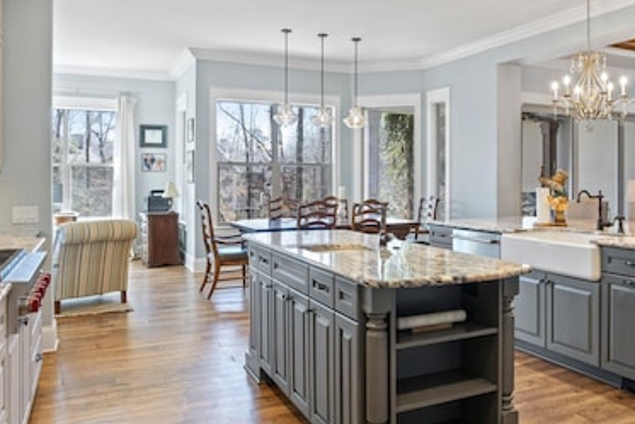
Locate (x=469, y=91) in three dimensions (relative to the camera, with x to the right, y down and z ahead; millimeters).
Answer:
(1823, -1452, 6852)

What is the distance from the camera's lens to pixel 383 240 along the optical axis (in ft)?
11.3

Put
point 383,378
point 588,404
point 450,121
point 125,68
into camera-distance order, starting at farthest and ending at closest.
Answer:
point 125,68, point 450,121, point 588,404, point 383,378

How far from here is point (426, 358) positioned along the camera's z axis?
2.64 meters

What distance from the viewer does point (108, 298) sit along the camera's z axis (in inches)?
250

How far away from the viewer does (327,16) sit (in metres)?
5.77

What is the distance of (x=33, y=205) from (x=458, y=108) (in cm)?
472

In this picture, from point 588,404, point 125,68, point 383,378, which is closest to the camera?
point 383,378

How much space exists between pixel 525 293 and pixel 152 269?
5662mm

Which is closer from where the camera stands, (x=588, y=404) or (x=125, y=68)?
(x=588, y=404)

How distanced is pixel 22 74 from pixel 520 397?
12.6 feet

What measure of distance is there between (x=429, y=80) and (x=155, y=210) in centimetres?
427

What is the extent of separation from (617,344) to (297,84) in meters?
5.80

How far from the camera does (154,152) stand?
30.9ft

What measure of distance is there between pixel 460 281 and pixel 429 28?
14.5 feet

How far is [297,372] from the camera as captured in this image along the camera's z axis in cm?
300

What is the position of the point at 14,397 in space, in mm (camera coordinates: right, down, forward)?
(-1193, 737, 2558)

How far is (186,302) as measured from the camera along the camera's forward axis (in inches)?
241

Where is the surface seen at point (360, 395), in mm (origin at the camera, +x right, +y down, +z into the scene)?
(173, 717, 2325)

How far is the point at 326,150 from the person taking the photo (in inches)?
332

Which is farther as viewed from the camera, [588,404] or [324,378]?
[588,404]

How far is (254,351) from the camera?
3.79 meters

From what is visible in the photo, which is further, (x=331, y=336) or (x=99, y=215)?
(x=99, y=215)
